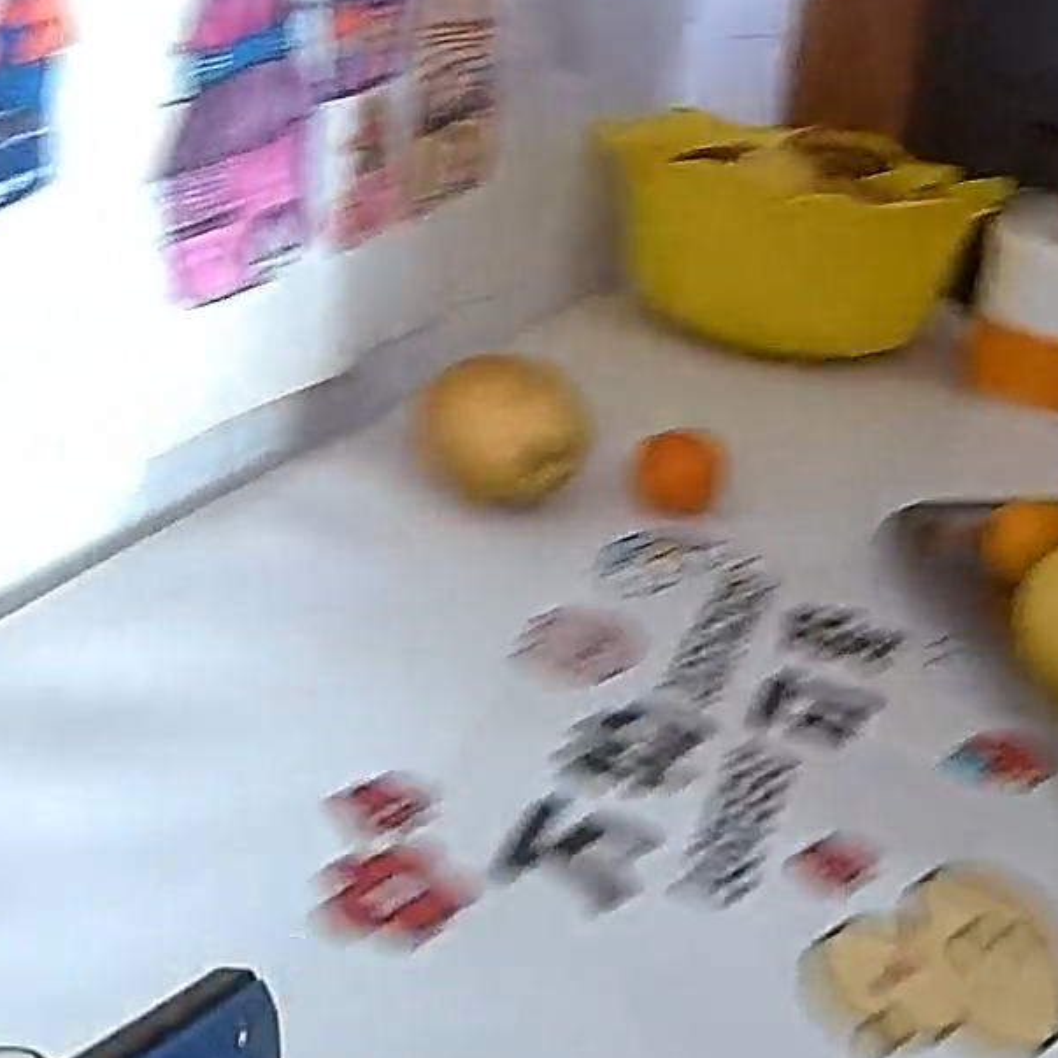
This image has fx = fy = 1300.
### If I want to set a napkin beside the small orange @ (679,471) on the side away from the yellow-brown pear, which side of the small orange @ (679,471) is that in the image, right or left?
right

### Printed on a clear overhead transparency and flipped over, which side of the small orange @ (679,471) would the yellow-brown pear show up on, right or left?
right

